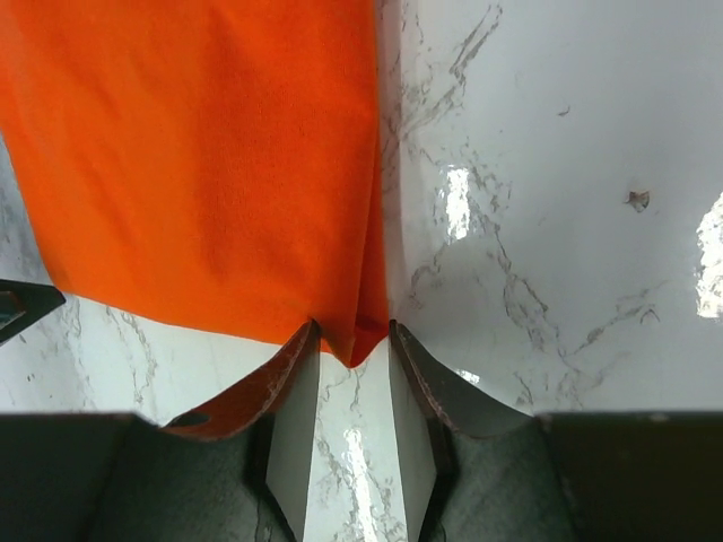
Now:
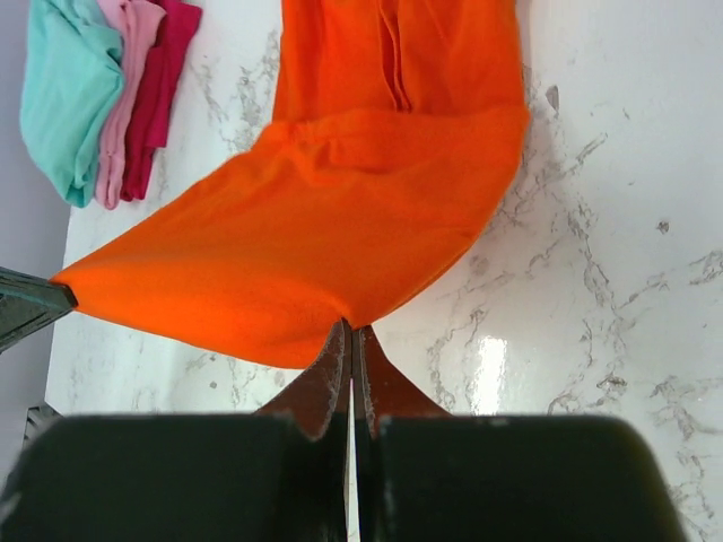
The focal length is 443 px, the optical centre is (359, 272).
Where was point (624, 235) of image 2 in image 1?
[563, 221]
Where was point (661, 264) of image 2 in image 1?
[640, 274]
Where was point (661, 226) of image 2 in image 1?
[633, 197]
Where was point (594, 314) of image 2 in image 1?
[531, 364]
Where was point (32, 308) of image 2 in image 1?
out of view
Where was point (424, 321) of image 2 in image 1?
hidden
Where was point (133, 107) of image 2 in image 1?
out of view
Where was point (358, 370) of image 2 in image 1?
on the gripper
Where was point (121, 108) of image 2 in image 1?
out of view
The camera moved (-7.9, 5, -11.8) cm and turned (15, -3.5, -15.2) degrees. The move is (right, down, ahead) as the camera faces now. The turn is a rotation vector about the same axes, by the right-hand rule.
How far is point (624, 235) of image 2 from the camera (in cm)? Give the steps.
In image 1: (563, 221)
Lens distortion: small
With the camera's turn undone = (563, 221) rotated by (-15, 3.5, 15.2) degrees = (592, 399)
Disparity in y = 399 − 235 = 164 px
Pixels from centre = 399 − 272 = 127 px
Depth = (focal length × move down − pixels from centre × move ahead) ÷ disparity = (443 × 5 − 127 × (-11.8)) ÷ 164 = (2215 − (-1498.6)) ÷ 164 = 3713.6 ÷ 164 = 22.6 cm
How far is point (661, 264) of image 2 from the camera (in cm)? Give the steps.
In image 1: (640, 274)
Lens distortion: small
With the camera's turn undone = (640, 274) rotated by (-15, 3.5, 15.2) degrees = (670, 481)
Disparity in y = 481 − 264 = 217 px
Pixels from centre = 481 − 272 = 209 px
Depth = (focal length × move down − pixels from centre × move ahead) ÷ disparity = (443 × 5 − 209 × (-11.8)) ÷ 217 = (2215 − (-2466.2)) ÷ 217 = 4681.2 ÷ 217 = 21.6 cm
